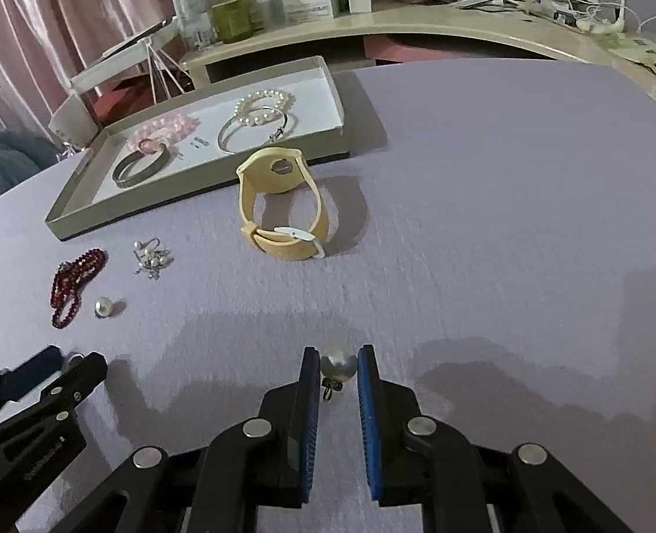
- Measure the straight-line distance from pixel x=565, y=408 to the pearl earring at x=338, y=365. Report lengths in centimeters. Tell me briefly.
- Somewhere around 11.1 cm.
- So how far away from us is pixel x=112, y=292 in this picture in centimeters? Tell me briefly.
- 22.8 cm from the camera.
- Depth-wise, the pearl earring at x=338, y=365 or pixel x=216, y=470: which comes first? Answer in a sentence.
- Pixel x=216, y=470 is the nearer one.
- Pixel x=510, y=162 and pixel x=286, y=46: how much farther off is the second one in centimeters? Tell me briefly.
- About 47.4 cm.
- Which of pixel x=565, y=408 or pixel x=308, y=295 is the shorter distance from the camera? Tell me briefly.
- Pixel x=565, y=408, I think.
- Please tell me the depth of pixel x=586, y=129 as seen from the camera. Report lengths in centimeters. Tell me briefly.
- Depth: 25.3 cm.
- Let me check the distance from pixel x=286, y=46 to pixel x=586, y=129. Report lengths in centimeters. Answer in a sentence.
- It's about 68.2 cm.
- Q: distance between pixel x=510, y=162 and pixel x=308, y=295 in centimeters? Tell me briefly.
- Estimated: 18.0 cm.
